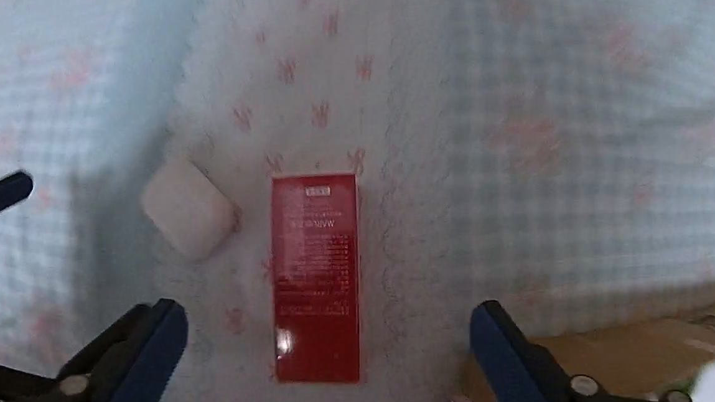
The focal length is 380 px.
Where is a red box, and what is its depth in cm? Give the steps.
Position in the image: (317, 277)
Opposite edges: (312, 175), (318, 382)
Size in pixels = sqrt((318 - 312)^2 + (382 - 175)^2) = 207 px
True size: about 10.0 cm
Depth = focal length * true size / size in pixels = 380 * 10.0 / 207 = 18.4 cm
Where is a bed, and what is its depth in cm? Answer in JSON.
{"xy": [605, 75], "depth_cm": 19.8}
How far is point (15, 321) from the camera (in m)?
0.225
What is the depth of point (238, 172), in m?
0.220
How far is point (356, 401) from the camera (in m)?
0.198
